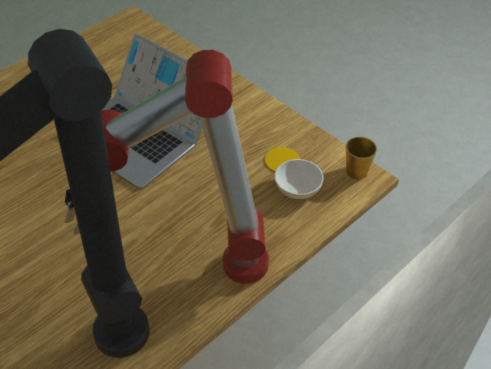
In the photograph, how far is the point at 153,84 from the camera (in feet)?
6.47

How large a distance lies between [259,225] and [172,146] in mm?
486

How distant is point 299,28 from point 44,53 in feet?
9.35

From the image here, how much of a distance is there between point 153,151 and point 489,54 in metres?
2.32

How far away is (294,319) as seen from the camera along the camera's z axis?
8.017 ft

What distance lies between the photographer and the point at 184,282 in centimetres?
161.0

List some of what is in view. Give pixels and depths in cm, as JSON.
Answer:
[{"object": "cup", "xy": [362, 151], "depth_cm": 184.5}, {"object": "bowl", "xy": [298, 178], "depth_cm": 183.5}]

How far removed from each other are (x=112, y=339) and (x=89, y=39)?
3.844 feet

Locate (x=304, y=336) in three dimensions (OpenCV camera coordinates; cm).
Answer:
(20.8, 53.8, 239.7)

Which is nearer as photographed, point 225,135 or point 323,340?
point 323,340

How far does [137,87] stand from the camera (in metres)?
2.00

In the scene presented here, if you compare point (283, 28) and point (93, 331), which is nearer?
point (93, 331)

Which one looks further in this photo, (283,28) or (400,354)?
(283,28)

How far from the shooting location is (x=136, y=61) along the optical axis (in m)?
2.00

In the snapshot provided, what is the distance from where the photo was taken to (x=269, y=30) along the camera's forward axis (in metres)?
3.66

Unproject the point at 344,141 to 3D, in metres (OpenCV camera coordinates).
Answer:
(0.449, -0.198, 3.076)

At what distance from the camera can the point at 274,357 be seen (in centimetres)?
234.1

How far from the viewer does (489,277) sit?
150.1cm
